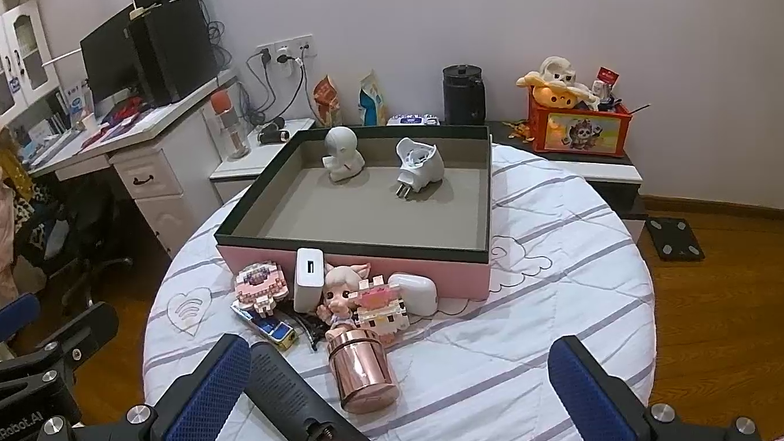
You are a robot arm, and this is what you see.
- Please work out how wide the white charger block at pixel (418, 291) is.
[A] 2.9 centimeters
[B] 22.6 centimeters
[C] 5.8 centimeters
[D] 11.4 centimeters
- [A]
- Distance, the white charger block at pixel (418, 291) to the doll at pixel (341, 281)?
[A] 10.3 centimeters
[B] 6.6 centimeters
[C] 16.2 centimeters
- [B]
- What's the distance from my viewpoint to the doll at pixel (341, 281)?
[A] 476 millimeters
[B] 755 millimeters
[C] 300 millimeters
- [C]
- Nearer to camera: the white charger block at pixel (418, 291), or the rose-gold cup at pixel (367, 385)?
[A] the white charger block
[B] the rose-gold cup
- [B]
